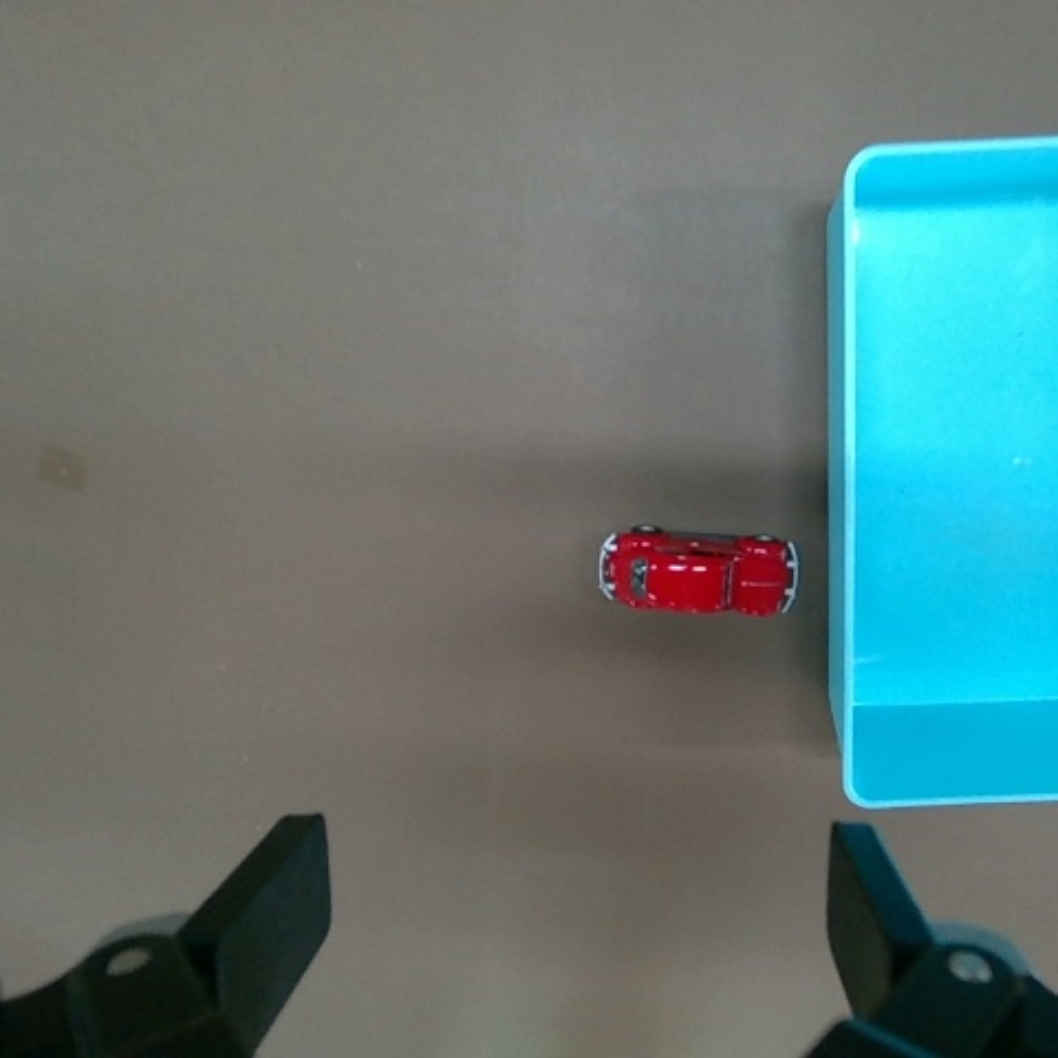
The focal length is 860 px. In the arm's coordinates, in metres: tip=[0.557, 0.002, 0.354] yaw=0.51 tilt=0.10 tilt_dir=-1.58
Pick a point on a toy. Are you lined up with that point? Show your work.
Toy: at (649, 567)
Where the gripper would land: (647, 514)
Offset right in the picture ≈ 0.002 m
Offset up in the picture ≈ -0.024 m
Picture right, in the arm's axes = (cos(yaw), sin(yaw)) = (cos(0.51), sin(0.51)) = (0.873, 0.488)
Picture up, in the arm's axes = (-sin(yaw), cos(yaw)) = (-0.488, 0.873)
Move = offset right × picture right + offset up × picture up = 0.002 × (0.873, 0.488) + (-0.024) × (-0.488, 0.873) = (0.013, -0.020) m
Target = tip + move = (0.557, 0.002) + (0.013, -0.020) = (0.570, -0.018) m
Distance to move = √(0.013² + (-0.020)²) = 0.024 m
Lined up (within 0.02 m)? 0.024 ≥ 0.02, so no
